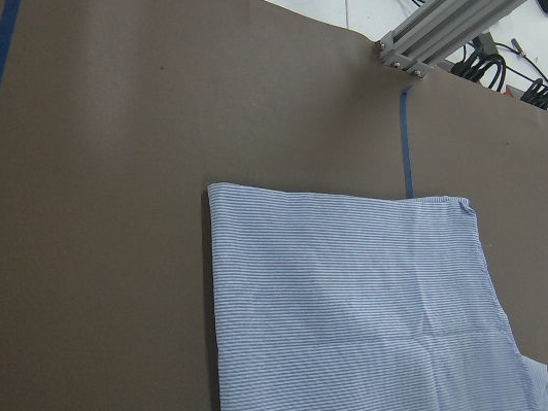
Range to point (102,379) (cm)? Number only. 32.7
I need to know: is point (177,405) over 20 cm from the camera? yes
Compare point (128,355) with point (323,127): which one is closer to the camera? point (128,355)
